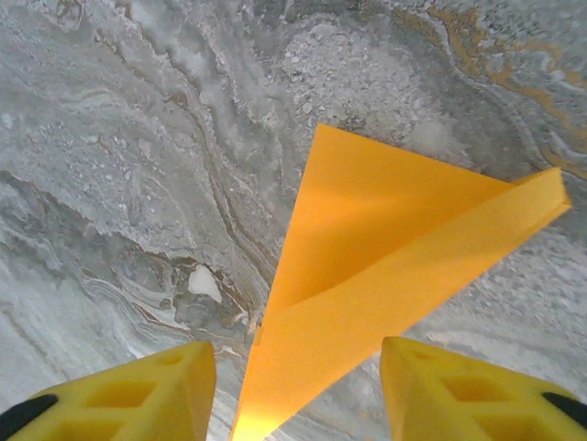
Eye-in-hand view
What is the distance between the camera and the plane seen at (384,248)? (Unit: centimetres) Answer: ~13.1 centimetres
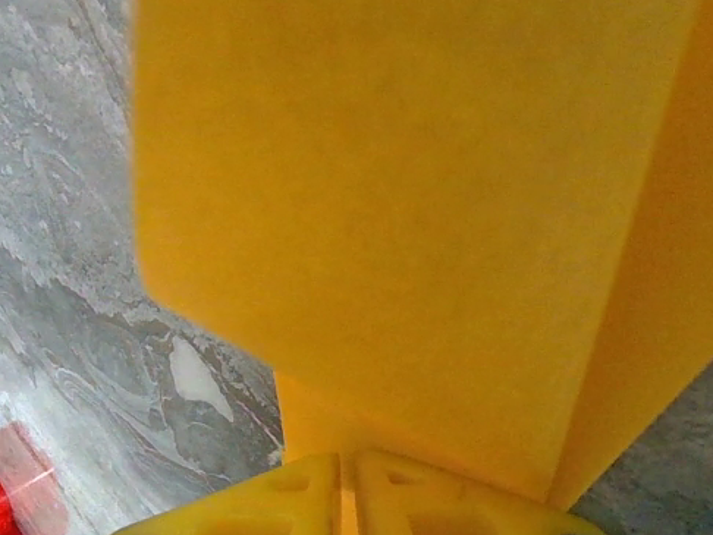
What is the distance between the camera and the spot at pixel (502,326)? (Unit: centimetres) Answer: ~6.4 centimetres
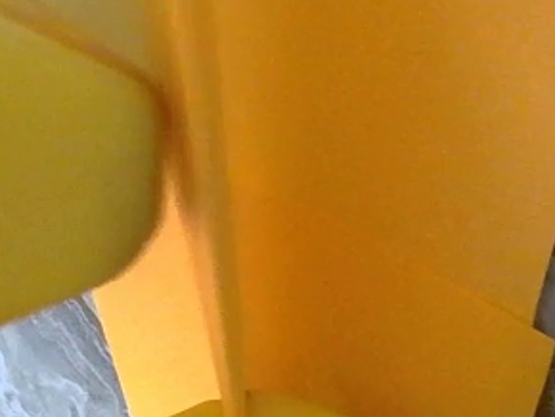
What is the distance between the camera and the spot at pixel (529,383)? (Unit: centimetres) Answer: ~7.9 centimetres
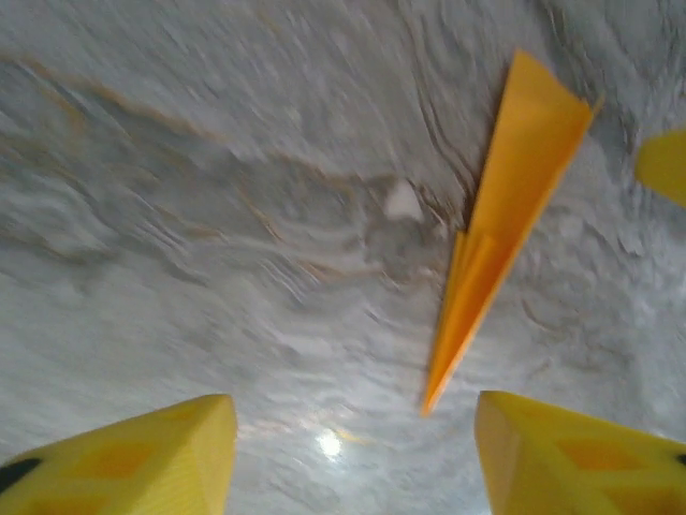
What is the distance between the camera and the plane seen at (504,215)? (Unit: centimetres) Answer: ~23.1 centimetres
